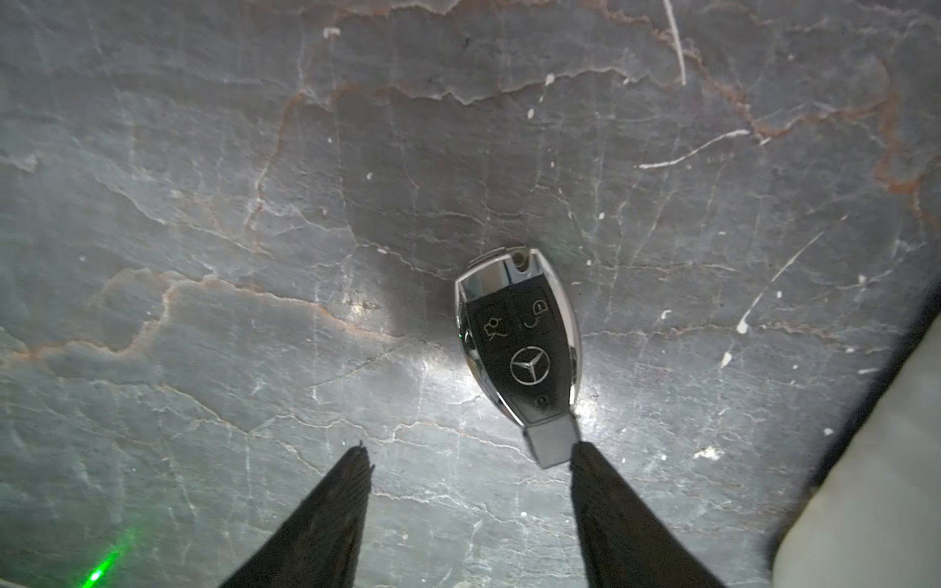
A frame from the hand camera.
Input: fingers to the car key how far
Answer in millimetres.
Output: 41 mm
